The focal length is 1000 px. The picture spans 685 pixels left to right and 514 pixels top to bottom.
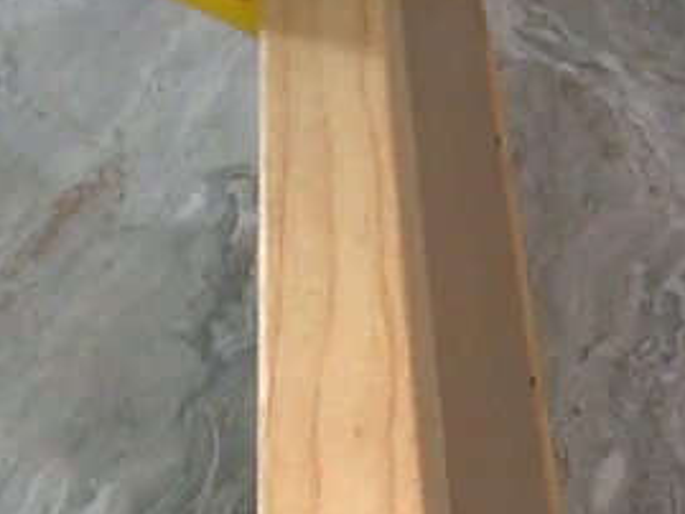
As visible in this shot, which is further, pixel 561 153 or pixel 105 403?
pixel 561 153

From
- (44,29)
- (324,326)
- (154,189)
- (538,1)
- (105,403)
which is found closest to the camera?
(324,326)

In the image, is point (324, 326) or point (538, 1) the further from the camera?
point (538, 1)

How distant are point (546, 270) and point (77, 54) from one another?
250 millimetres

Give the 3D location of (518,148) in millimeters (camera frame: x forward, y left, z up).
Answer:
(536, -94, 58)

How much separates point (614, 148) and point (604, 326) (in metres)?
0.123

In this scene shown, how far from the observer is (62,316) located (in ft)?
1.326

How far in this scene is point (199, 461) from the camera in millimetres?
387

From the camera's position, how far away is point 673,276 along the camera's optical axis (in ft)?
1.699

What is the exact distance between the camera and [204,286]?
432 millimetres

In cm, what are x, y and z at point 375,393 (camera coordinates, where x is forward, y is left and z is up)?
(9.0, -0.3, -1.3)

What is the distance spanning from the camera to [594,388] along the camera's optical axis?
18.21 inches

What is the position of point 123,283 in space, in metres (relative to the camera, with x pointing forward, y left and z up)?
(0.421, 0.092, -0.012)

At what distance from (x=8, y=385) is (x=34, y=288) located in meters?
0.045

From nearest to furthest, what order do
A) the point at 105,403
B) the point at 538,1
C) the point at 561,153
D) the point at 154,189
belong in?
the point at 105,403 → the point at 154,189 → the point at 561,153 → the point at 538,1

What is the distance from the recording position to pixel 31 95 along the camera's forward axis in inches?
18.18

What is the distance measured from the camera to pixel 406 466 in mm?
86

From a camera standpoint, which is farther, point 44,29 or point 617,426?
point 44,29

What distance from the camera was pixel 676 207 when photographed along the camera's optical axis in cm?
54.8

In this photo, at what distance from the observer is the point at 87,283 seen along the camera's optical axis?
0.417 meters

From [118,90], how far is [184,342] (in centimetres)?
13.7

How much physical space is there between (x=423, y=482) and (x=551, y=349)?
393 mm
